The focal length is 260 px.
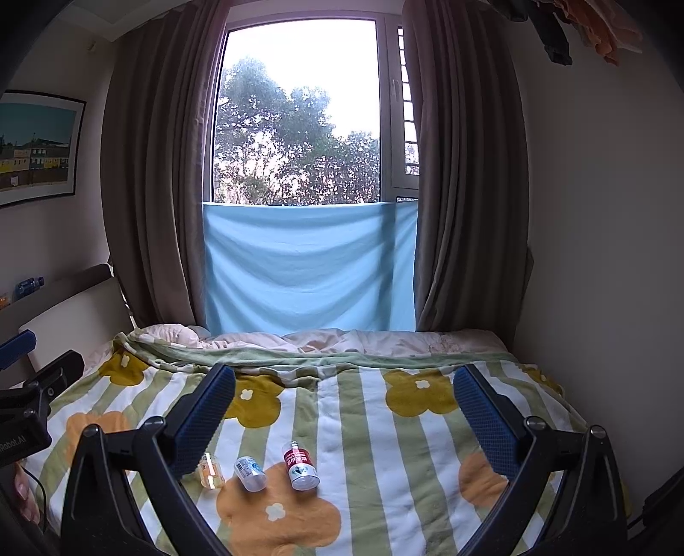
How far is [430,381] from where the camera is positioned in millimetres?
734

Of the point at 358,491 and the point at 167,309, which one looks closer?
the point at 358,491

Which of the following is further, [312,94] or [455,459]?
[312,94]

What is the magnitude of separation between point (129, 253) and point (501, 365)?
1.69 meters

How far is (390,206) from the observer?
1.16m

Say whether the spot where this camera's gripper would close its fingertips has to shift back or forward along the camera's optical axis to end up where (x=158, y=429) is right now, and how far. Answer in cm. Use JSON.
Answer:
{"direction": "back", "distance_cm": 6.7}

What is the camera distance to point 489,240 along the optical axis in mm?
1025

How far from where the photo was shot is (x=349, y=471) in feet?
1.65

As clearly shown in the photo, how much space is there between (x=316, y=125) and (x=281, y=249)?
2.080ft

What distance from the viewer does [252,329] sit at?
4.091 ft

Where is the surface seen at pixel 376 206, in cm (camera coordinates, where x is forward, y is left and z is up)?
(115.8, -15.9, 38.6)

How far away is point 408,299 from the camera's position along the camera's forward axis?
4.213ft

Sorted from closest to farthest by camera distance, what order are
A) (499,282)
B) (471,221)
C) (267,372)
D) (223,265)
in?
(267,372) < (471,221) < (499,282) < (223,265)

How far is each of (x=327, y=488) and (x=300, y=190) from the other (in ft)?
3.85

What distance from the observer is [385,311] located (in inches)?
51.09

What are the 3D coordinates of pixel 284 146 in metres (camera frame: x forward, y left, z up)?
(1.117, 0.279, 0.696)

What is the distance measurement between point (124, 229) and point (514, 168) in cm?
183.0

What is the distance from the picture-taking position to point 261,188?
1171mm

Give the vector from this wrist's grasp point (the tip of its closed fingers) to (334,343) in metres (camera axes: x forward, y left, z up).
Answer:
(0.865, 0.032, -0.164)

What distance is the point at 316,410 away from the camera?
688mm

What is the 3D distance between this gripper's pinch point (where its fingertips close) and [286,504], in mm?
510

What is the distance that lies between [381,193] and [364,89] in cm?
56.7

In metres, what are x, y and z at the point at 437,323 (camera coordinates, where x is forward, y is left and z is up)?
(1.141, -0.432, -0.148)

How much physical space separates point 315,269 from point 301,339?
13.70 inches

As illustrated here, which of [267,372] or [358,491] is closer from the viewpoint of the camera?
[358,491]

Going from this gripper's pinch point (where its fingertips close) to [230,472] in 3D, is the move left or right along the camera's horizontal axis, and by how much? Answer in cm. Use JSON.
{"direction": "left", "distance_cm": 26.4}

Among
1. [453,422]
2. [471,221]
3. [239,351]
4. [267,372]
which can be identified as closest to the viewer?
[453,422]
